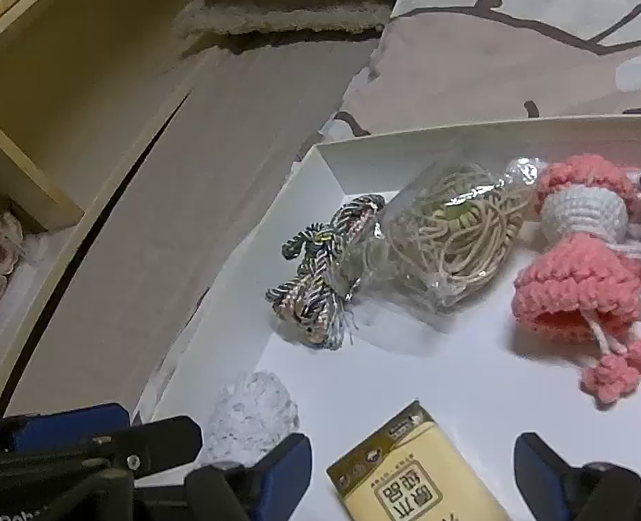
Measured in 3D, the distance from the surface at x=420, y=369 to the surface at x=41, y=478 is 19.2 centimeters.
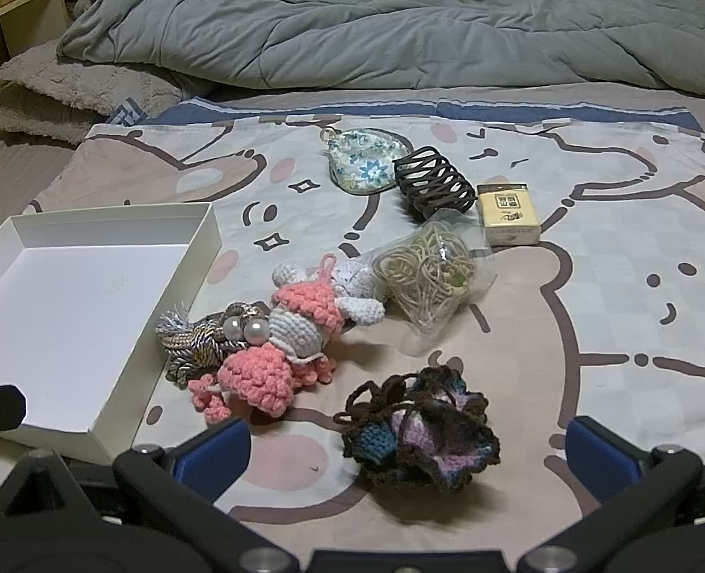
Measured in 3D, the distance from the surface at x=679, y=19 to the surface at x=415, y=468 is 94.6 centimeters.
